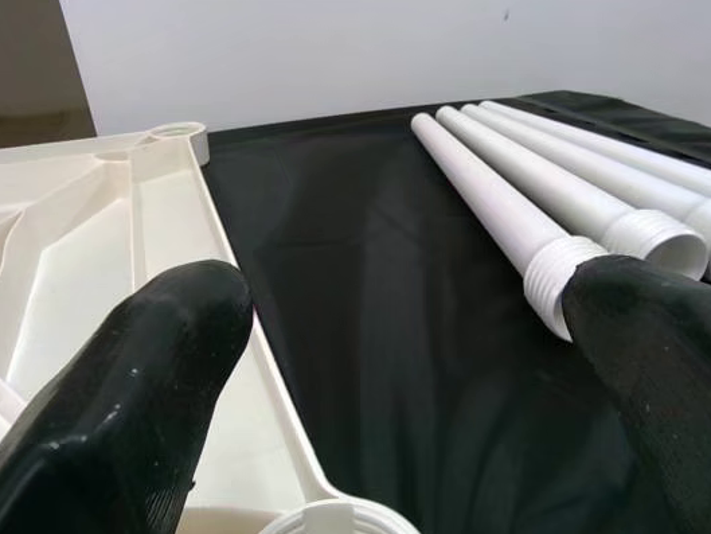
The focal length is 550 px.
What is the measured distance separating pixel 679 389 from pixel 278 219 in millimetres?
397

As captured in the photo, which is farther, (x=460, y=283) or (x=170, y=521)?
(x=460, y=283)

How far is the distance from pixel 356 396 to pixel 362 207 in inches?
8.71

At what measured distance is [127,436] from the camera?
2.39 inches

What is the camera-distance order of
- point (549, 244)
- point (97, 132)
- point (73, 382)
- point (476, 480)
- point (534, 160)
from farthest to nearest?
point (97, 132)
point (534, 160)
point (549, 244)
point (476, 480)
point (73, 382)

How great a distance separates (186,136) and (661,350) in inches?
19.93

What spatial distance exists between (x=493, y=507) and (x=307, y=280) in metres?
0.206

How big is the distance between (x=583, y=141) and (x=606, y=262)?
0.441 m

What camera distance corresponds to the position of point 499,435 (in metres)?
0.247

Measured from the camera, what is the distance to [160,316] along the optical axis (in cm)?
7.3

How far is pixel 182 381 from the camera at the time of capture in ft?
0.234

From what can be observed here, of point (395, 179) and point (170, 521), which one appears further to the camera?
point (395, 179)

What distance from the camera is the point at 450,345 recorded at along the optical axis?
30.8 centimetres

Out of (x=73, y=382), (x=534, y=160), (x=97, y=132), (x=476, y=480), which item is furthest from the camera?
(x=97, y=132)

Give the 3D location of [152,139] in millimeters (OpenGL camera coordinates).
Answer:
(-187, 119, -506)

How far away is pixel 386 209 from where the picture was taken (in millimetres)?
465

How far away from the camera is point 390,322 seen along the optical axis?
331 millimetres

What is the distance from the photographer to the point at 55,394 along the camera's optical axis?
0.062 meters

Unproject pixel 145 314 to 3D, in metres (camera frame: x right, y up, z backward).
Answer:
(-0.028, -0.006, -0.073)

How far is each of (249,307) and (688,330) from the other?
2.67 inches

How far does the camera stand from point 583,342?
0.095m

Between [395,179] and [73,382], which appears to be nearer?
[73,382]

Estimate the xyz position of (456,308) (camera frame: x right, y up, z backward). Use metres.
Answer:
(0.063, -0.026, -0.339)
